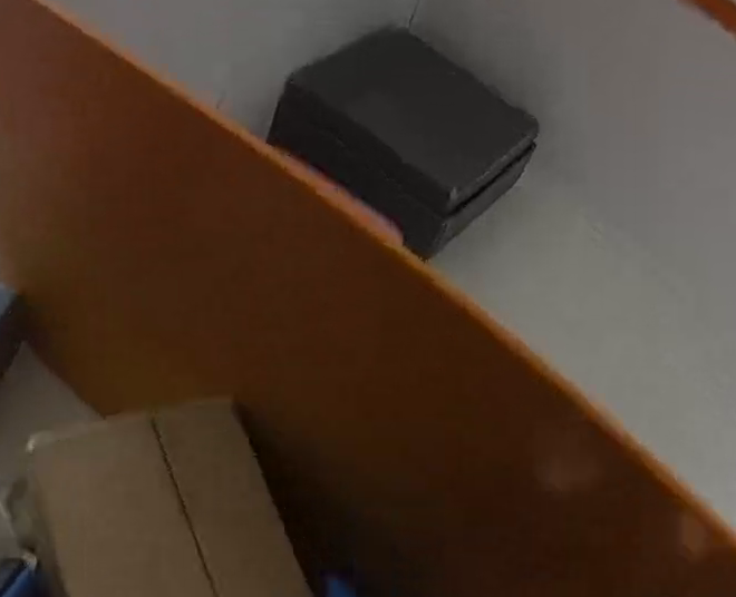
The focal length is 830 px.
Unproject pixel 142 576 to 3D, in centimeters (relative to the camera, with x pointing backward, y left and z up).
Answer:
(-12.6, 3.6, -4.5)

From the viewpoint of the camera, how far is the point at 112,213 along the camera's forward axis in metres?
0.163

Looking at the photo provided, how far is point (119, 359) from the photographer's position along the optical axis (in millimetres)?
193

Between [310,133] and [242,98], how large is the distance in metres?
0.030

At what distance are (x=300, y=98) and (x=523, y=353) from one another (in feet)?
0.630

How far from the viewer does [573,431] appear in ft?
0.387

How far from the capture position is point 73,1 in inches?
7.06

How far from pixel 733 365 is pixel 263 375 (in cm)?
23.1

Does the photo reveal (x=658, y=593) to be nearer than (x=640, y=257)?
Yes

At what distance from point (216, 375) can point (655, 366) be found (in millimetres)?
191

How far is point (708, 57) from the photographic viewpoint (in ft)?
0.912

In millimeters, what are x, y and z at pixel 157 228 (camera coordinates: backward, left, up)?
(-156, 40, 14)

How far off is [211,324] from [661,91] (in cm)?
21.4

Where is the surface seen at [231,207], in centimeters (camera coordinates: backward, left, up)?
(-14.0, 2.3, 1.6)

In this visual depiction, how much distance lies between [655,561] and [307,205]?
0.252ft

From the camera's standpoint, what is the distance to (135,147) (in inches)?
5.84

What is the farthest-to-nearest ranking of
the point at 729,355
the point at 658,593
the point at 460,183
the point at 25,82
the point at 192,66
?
the point at 729,355
the point at 460,183
the point at 192,66
the point at 25,82
the point at 658,593

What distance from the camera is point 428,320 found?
126mm

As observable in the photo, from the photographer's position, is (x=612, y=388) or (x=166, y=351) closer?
(x=166, y=351)

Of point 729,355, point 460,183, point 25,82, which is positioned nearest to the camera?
point 25,82

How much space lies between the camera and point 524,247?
1.039ft

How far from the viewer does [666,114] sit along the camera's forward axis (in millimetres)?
299

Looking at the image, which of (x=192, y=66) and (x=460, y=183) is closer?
(x=192, y=66)
